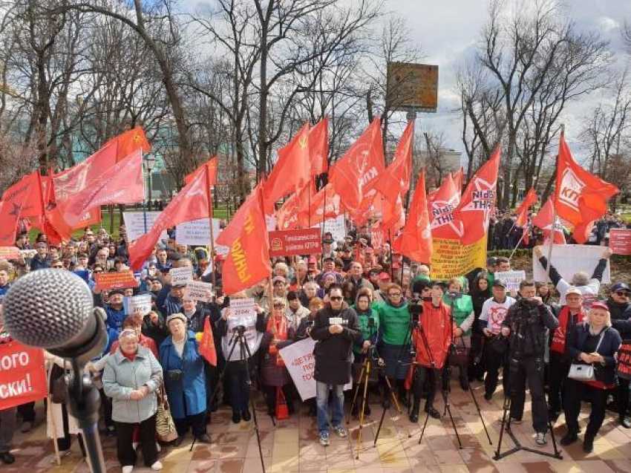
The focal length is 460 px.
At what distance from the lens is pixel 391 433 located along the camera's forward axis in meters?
5.92

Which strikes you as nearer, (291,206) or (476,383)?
(476,383)

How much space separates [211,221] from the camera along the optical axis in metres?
7.32

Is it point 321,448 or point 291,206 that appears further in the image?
point 291,206

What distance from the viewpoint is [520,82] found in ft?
101

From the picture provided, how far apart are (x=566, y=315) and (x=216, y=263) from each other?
289 inches

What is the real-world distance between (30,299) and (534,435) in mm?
6181

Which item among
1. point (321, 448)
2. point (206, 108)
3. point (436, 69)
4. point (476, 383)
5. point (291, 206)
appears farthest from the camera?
point (436, 69)

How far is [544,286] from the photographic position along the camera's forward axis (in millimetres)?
7355

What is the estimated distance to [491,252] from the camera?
18875 millimetres

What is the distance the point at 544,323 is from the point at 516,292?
1938 millimetres

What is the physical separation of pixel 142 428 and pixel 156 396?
37cm

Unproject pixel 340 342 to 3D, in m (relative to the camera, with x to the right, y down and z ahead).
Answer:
(0.31, 1.32, 5.69)

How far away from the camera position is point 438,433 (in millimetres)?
5898

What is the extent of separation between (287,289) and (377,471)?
3.40m

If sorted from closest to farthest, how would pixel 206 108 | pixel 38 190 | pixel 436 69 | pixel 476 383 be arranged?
pixel 476 383, pixel 38 190, pixel 206 108, pixel 436 69

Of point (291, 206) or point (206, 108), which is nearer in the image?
point (291, 206)

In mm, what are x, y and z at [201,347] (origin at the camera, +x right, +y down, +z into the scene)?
(-1420, 1378, 5699)

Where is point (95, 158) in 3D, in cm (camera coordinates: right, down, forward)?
(-438, -155, 911)

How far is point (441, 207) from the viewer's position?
348 inches

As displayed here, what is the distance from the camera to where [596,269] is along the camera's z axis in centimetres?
747

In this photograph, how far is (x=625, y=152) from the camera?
4194 cm

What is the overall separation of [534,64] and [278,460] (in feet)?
105
